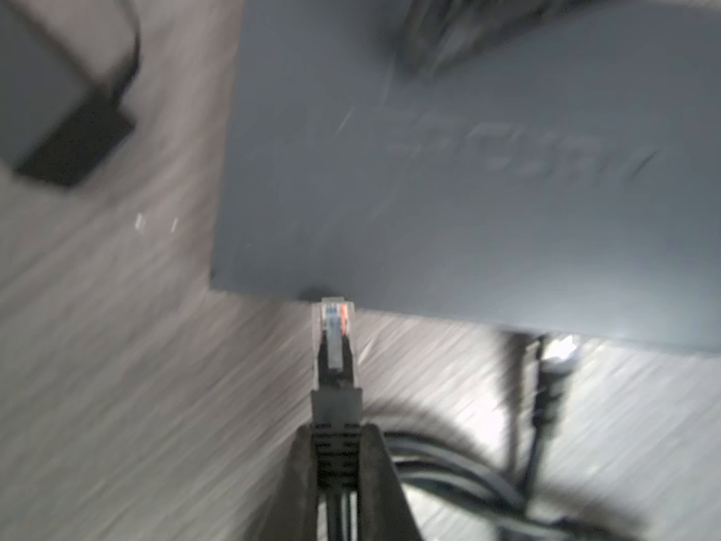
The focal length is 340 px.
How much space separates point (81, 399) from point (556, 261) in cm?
16.8

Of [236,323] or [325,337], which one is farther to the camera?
[236,323]

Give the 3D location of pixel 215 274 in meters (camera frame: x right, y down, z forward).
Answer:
(-0.044, 0.001, 0.099)

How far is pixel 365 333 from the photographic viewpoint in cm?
12.8

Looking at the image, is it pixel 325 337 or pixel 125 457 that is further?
pixel 125 457

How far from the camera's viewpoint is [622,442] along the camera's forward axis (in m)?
0.139

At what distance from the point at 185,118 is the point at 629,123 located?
0.150 meters

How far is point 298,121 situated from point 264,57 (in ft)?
0.071

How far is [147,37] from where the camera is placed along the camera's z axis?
0.119 m

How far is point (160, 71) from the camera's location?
11.9 cm

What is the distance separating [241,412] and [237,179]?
78 mm

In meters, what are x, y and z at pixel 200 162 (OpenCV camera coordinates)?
(-0.060, -0.038, 0.122)

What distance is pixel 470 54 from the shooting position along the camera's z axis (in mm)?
95

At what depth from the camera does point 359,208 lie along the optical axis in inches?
4.11

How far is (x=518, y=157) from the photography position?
0.108m

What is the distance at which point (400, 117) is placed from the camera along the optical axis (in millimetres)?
104
